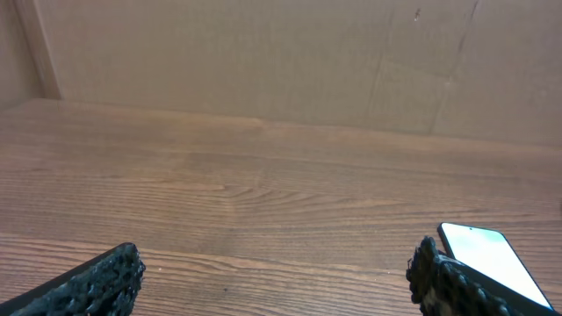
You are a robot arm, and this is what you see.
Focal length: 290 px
**What lateral offset do the fingertips have to make up to be aligned with the phone (centimeters)? Leave out the unit. Positive means right.**
22.6

